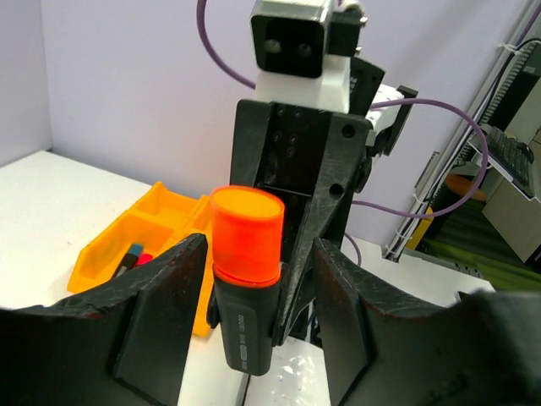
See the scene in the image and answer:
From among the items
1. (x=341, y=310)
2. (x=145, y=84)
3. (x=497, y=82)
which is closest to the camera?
(x=341, y=310)

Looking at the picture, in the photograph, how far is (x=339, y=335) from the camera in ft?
0.290

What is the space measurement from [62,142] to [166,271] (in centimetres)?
101.9

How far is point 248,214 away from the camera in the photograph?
0.353ft

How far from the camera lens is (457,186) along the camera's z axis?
238.0 cm

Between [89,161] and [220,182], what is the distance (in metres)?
0.389

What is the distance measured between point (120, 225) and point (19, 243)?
0.623 feet

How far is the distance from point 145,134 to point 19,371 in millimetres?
906

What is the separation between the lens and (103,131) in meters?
0.893

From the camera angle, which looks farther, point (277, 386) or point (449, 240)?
point (449, 240)

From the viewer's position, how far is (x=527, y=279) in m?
2.775

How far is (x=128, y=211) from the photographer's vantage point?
25.65 inches

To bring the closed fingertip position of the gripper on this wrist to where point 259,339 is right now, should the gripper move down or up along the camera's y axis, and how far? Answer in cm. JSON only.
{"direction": "down", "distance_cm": 4.2}

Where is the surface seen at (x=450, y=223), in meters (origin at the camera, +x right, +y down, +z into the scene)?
(1.813, 0.177, 3.314)

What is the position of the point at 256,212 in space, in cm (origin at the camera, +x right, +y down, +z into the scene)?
(-0.5, 0.2, 10.9)

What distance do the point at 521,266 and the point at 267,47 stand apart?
3617 mm

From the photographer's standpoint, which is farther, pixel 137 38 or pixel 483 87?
pixel 137 38

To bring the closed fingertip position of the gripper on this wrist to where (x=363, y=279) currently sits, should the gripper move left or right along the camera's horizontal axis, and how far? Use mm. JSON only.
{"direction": "right", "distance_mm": 32}

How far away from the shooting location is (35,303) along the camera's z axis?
525 millimetres

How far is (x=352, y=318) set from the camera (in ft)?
0.245

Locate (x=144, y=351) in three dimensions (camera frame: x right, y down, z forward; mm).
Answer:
(-31, 36, 82)

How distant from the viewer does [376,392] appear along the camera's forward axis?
66 millimetres

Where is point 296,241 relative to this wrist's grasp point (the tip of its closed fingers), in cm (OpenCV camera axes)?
(1.9, 0.1, 1.8)

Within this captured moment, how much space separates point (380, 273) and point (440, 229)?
8.645 feet

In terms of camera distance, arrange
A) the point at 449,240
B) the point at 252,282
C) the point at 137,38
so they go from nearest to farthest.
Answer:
the point at 252,282
the point at 137,38
the point at 449,240

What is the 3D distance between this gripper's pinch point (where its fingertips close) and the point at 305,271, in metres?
0.030
